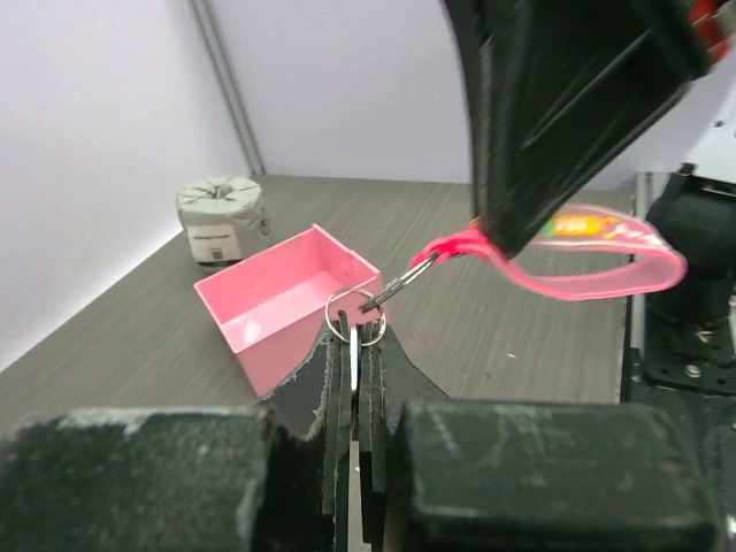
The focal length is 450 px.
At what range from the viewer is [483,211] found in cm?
15.2

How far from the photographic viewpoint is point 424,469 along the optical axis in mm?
34

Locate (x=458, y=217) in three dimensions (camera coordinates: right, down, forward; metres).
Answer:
(0.133, -0.090, 0.672)

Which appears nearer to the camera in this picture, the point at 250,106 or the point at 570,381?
the point at 570,381

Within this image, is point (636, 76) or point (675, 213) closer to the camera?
point (636, 76)

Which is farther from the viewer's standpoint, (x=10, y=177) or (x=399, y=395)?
(x=10, y=177)

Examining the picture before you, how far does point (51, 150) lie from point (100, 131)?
3.16 inches

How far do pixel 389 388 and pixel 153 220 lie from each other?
791 millimetres

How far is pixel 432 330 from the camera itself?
495 mm

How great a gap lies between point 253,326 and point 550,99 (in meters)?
0.47

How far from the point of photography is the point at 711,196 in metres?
0.35

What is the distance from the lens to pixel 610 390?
397 mm

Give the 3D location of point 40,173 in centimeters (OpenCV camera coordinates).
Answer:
(-44.9, -14.4, 61.1)

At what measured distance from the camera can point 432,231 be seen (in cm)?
65.6

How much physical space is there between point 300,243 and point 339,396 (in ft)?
1.63

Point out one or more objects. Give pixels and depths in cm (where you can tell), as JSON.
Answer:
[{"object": "strip", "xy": [598, 262], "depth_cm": 53.5}, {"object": "ring", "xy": [346, 301]}, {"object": "thin silvery key blade", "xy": [354, 360]}]

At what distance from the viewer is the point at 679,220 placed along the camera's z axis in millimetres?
361

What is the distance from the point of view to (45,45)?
0.60 m
